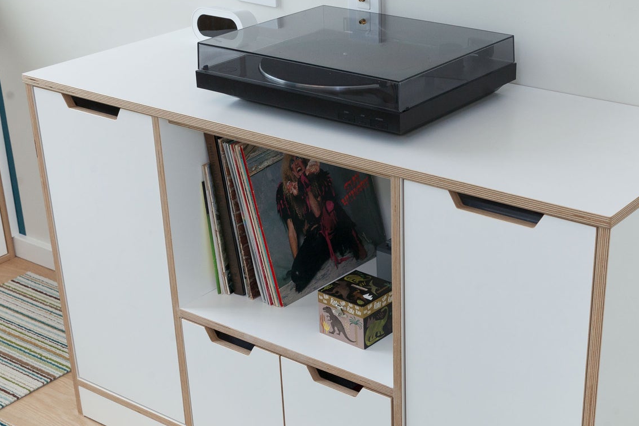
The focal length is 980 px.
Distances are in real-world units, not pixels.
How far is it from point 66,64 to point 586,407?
1.28 m

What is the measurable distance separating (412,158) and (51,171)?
88 centimetres

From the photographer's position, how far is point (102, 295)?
6.82 ft

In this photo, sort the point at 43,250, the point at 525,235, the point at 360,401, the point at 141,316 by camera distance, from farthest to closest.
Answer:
the point at 43,250, the point at 141,316, the point at 360,401, the point at 525,235

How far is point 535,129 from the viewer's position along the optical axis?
5.19 feet

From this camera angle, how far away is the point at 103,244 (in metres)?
2.01

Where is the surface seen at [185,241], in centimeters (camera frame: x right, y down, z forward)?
(-26, 6, 191)

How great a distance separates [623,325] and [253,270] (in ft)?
2.57

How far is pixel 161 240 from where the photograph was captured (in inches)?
74.9

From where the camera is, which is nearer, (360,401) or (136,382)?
(360,401)

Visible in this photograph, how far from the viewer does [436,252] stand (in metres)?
1.48

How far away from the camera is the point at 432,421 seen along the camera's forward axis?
5.18ft

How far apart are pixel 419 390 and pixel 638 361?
1.16ft

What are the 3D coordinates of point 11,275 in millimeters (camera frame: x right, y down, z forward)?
(-890, 185, 2919)

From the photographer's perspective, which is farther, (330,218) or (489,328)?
(330,218)

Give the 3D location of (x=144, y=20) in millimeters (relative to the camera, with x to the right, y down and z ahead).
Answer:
(-417, -458, 2420)

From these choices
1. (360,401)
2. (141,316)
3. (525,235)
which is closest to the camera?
(525,235)

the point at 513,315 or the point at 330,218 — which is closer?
the point at 513,315

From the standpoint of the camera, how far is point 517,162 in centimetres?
145

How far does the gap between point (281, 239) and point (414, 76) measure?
19.1 inches

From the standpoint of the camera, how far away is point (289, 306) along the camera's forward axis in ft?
6.26

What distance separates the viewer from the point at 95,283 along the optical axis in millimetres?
2078

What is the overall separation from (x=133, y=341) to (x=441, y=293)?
81cm
